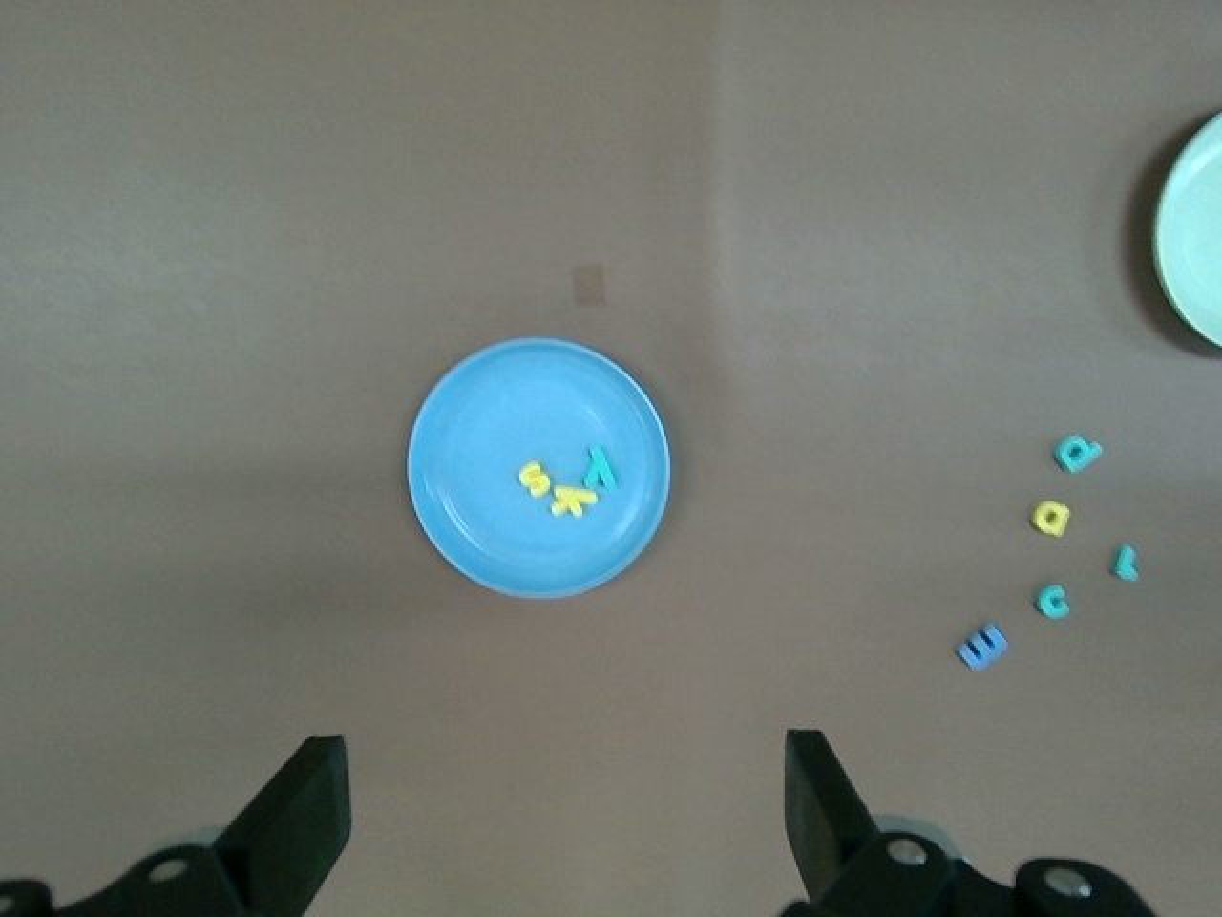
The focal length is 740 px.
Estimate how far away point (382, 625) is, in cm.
60.0
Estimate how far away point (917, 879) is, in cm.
9.8
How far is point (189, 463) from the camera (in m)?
0.58
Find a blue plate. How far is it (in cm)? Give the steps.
Position in the image: (531, 400)
Edges: (407, 468), (669, 468)
Span in pixels = 669 - 407 = 262 px
Actual span: about 19.8 cm
Distance from the camera = focal length * actual span / span in pixels = 740 * 19.8 / 262 = 55.9 cm
